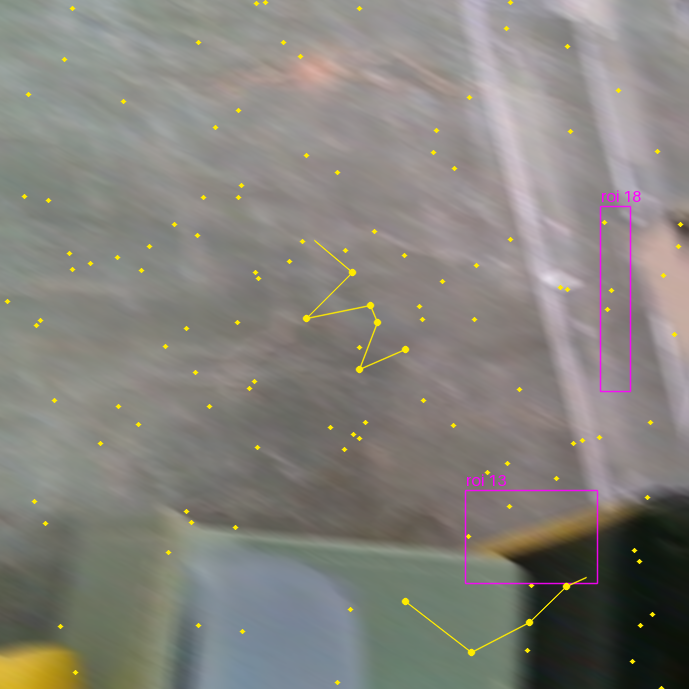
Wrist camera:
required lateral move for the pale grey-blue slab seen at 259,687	left
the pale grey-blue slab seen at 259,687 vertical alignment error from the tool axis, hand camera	down: 1.7 cm
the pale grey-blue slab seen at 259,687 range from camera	11.2 cm
